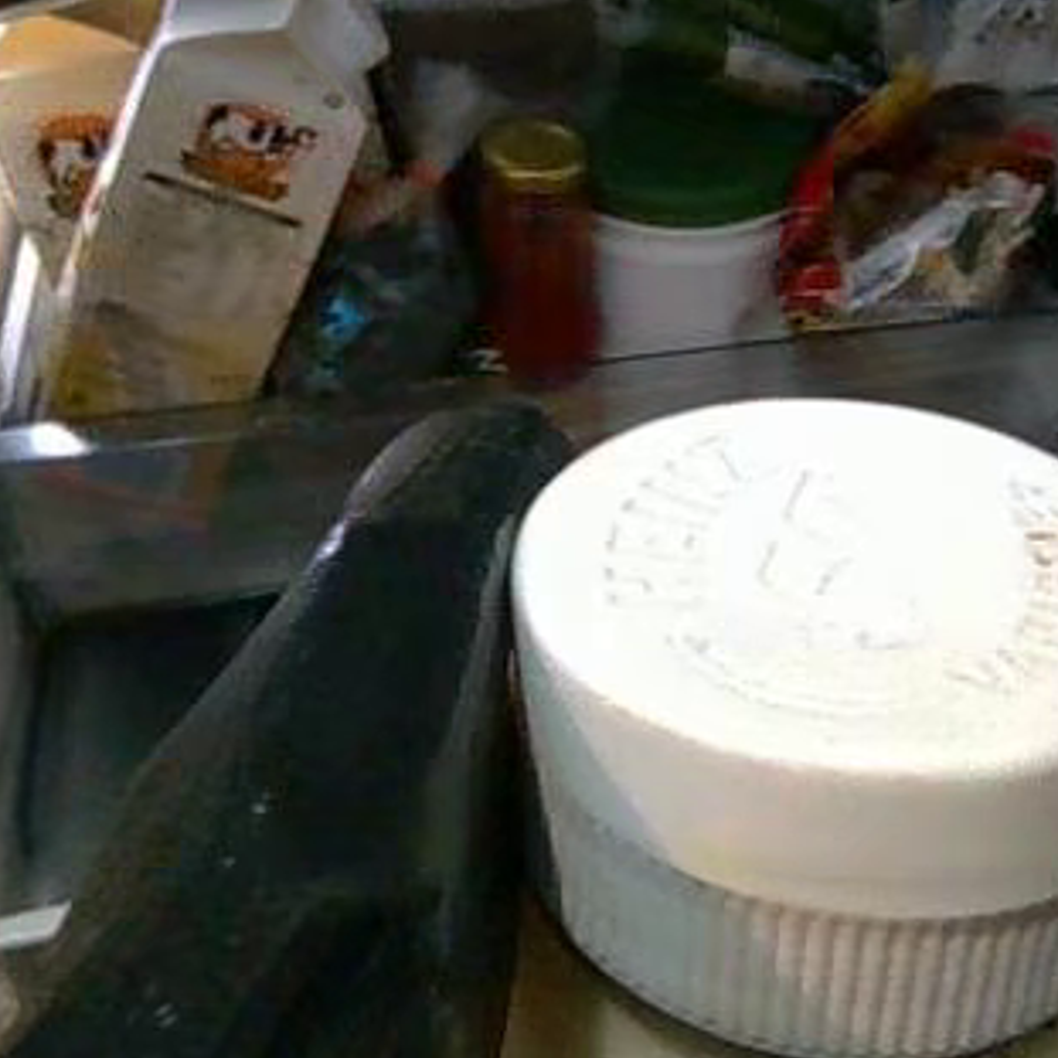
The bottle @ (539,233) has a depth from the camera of 511 millimeters.
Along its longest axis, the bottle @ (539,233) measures 103 millimeters.
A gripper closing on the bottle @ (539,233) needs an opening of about 40 millimeters.
